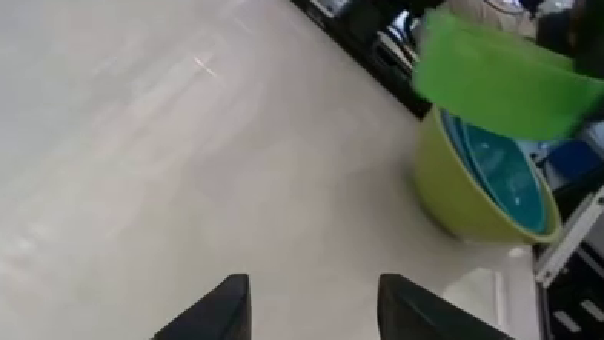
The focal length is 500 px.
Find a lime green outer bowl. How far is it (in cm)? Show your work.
Location: (498, 79)
Opposite edges: (422, 50), (583, 115)
Apparent size = sqrt((583 - 422)^2 + (115 - 50)^2) = 174 px
Actual size: about 10.4 cm
Distance from the camera = focal length * actual size / apparent size = 500 * 10.4 / 174 = 29.9 cm
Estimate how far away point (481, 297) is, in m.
0.516
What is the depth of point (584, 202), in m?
0.576
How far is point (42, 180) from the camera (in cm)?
28.8
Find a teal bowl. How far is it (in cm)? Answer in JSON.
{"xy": [504, 176], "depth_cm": 53.0}
